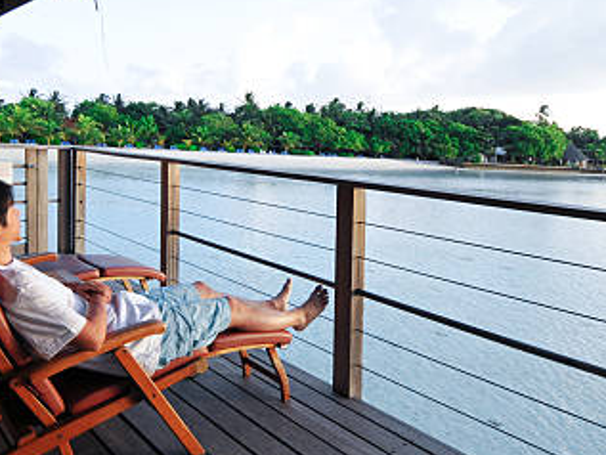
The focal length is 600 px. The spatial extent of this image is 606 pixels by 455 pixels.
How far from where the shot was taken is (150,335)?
156 cm

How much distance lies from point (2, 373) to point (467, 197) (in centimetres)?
144

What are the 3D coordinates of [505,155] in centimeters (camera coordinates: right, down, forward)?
(961, -352, 3009)

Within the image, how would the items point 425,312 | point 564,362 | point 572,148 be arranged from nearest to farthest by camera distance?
point 564,362, point 425,312, point 572,148

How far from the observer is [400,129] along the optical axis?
34346mm

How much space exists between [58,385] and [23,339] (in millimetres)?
202

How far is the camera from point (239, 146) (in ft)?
103

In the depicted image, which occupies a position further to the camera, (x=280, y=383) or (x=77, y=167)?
(x=77, y=167)

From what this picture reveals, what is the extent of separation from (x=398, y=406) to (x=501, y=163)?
26194 mm

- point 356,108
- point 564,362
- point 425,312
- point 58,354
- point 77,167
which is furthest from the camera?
point 356,108

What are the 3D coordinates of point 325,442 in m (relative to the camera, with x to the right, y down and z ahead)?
(0.06, 0.68, 1.98)

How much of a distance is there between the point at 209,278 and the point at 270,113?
24.0 meters

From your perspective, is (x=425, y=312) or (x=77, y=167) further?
(x=77, y=167)

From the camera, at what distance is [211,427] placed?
2.02 m

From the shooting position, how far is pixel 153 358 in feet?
5.68

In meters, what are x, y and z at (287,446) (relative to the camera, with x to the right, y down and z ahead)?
(-0.06, 0.68, 1.94)

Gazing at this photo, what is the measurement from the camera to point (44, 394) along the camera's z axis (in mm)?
1468

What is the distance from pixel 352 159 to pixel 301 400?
28430 millimetres

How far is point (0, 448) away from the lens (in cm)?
176

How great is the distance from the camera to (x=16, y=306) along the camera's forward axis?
1469mm

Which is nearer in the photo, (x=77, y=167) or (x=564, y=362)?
(x=564, y=362)

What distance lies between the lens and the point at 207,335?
1912mm

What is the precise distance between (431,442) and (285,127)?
3206cm
